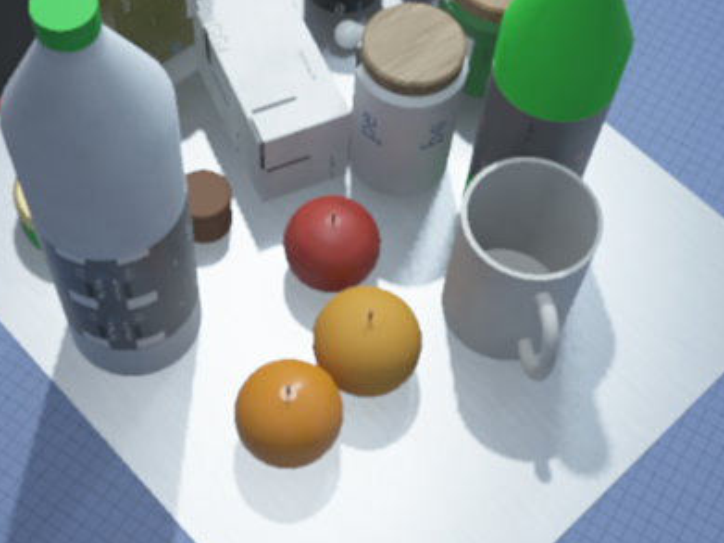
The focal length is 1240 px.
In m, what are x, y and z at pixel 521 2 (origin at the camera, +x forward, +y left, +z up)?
(0.700, -0.090, 0.151)

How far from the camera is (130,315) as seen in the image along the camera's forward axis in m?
0.724

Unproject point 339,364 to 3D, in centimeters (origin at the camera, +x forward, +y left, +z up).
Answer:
(75.6, 1.4, -5.6)

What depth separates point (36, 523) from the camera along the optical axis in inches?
29.56

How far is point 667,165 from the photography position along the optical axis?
90.1 centimetres

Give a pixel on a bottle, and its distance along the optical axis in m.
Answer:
(104,184), 0.600 m

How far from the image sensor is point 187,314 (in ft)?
2.531

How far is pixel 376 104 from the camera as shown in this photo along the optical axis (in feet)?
2.574

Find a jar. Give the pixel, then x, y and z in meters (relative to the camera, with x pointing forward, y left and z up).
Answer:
[406, 99], at (0.773, -0.028, 0.107)

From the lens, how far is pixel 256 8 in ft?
2.799

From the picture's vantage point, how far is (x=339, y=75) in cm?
92.3

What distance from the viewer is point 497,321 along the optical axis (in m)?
0.773
